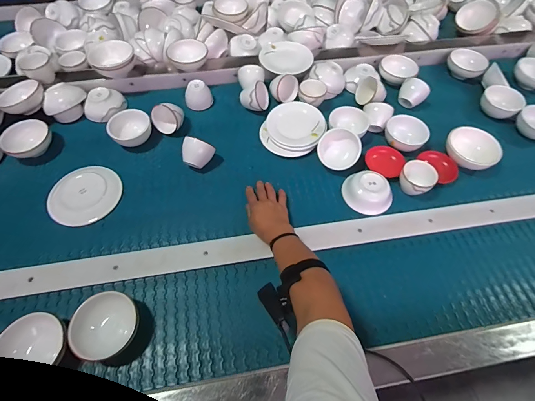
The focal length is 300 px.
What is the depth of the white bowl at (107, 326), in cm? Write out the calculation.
Edge pixels: (68, 326), (137, 326)
Physical size ≈ 12.0 cm
Size in pixels = 137 − 68 = 69 px
Distance = focal length × physical size / size in pixels = 300 × 12.0 / 69 = 52.2 cm
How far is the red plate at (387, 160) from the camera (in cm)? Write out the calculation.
Edge pixels: (366, 151), (401, 169)
Physical size ≈ 9.6 cm
Size in pixels = √((401 − 366)² + (169 − 151)²) = 39 px
Distance = focal length × physical size / size in pixels = 300 × 9.6 / 39 = 73.8 cm
